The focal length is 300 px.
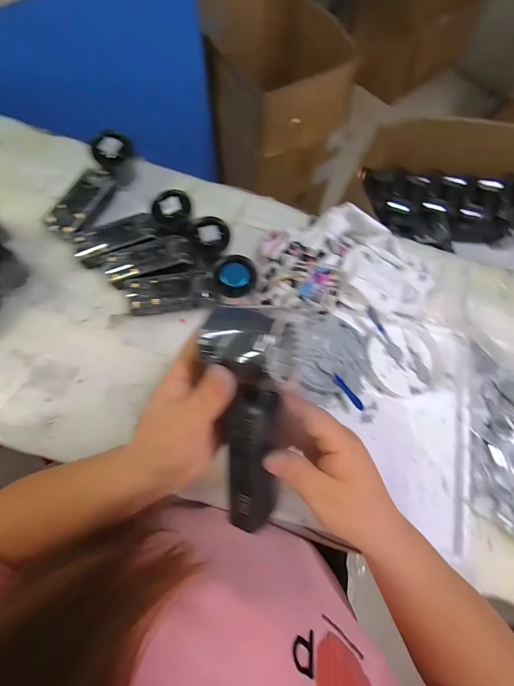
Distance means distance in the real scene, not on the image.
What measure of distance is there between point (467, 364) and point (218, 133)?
41.52 inches

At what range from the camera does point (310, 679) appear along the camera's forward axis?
0.168 m

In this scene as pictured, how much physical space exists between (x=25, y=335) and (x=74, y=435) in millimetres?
144

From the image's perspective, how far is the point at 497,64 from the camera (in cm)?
144.3

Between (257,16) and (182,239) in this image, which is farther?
(257,16)

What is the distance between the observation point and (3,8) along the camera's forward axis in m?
0.552

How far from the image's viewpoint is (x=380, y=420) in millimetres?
363

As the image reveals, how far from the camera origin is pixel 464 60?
147.9 cm

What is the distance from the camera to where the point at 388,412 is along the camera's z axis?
0.367 meters

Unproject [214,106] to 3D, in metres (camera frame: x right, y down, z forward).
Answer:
(-0.137, -0.754, 0.946)

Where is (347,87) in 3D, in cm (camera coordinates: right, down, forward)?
(26.1, -73.2, 85.2)

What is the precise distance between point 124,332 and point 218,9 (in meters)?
1.317

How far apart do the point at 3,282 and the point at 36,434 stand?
195mm

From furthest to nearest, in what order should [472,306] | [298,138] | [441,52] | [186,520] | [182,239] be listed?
[441,52]
[298,138]
[472,306]
[182,239]
[186,520]

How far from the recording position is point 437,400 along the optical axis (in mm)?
378

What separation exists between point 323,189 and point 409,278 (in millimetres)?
895

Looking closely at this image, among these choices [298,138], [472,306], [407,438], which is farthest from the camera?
[298,138]

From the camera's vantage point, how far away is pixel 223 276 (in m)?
0.372

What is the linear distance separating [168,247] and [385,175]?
2.336 ft

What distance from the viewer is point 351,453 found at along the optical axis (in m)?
0.219

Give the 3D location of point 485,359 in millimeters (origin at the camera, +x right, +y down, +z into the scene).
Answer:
(299, 21, 388)

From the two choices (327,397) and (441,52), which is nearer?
(327,397)

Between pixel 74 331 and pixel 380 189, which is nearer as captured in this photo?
pixel 74 331
